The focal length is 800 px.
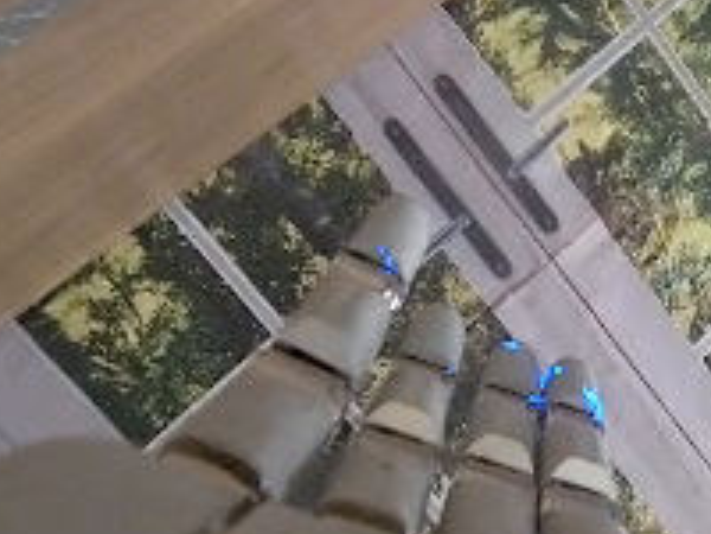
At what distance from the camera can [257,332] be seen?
0.57m

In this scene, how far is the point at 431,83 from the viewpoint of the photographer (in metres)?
0.57

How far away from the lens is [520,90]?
0.57 m

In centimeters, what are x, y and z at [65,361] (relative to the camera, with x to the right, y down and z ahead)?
(-17.0, 5.9, 58.0)

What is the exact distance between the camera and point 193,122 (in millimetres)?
484

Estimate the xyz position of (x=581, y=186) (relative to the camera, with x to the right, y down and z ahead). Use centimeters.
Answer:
(16.0, -5.4, 56.0)

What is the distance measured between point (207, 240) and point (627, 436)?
1.012 feet

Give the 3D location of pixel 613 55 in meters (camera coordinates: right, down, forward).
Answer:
(0.184, -0.142, 0.565)

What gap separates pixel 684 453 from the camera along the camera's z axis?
541mm

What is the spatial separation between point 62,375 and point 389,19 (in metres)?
0.29

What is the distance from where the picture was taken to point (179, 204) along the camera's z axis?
578 millimetres

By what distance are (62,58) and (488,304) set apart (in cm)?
29.7

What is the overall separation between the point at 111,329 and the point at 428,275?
20.0cm

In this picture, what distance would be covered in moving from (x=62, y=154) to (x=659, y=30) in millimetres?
387

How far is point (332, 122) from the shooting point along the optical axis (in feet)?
1.89

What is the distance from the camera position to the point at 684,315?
1.795ft

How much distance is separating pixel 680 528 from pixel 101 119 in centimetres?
43.0

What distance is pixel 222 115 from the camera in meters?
0.50
